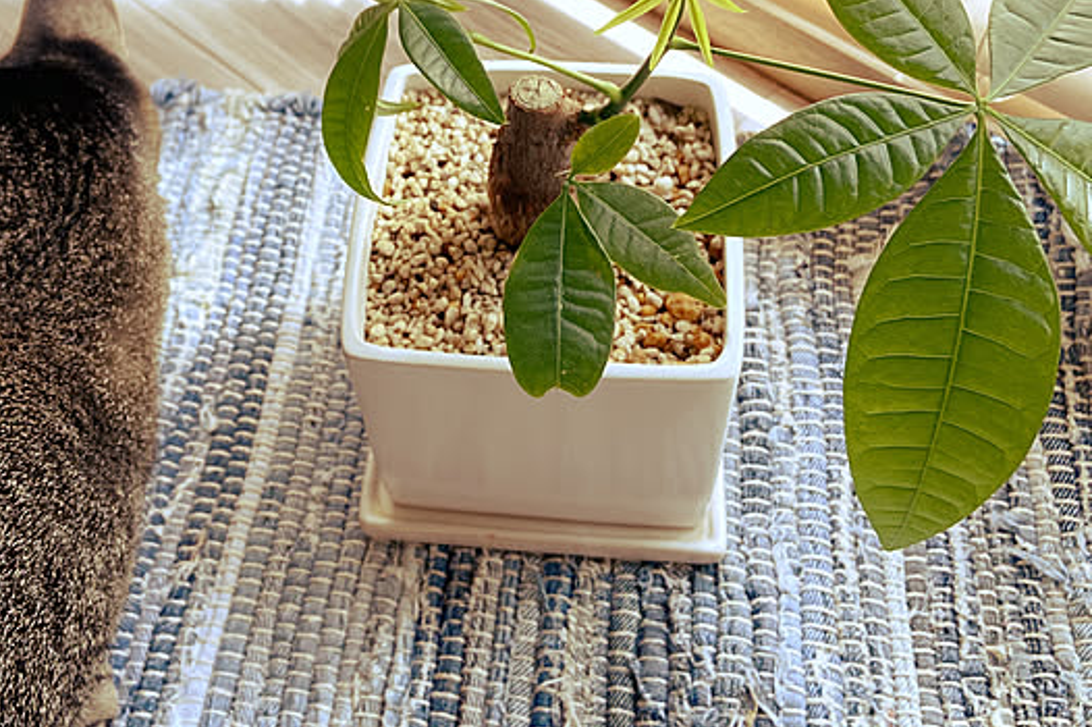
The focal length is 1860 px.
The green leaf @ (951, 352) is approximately 2.1 in in width.
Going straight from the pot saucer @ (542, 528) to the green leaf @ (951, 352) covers 9.8 in.
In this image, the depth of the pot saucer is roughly 27.1 in.
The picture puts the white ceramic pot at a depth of 24.7 in.
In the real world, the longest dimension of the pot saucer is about 5.3 in.
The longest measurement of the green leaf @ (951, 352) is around 4.1 in.
